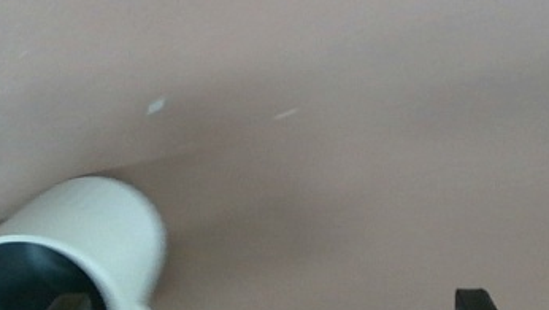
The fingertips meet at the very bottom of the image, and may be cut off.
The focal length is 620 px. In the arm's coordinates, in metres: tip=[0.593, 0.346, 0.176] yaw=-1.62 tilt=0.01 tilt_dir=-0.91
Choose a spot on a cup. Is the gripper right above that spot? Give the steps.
Cup: pixel (88, 236)
Where the gripper would land: (291, 153)
Gap right in the picture ~ -0.086 m
Gap up in the picture ~ -0.018 m
Picture right, in the arm's axes = (cos(yaw), sin(yaw)) = (cos(-1.62), sin(-1.62)) = (-0.049, -0.999)
Picture up, in the arm's axes = (-sin(yaw), cos(yaw)) = (0.999, -0.049)
Move = gap right * picture right + gap up * picture up = -0.086 * (-0.049, -0.999) + (-0.018) * (0.999, -0.049) = (-0.014, 0.087) m
Target = tip + move = (0.593, 0.346) + (-0.014, 0.087) = (0.579, 0.433) m
Distance to move = sqrt((-0.014)**2 + 0.087**2) = 0.088 m
Lined up (within 0.02 m)? 0.088 >= 0.02, so no
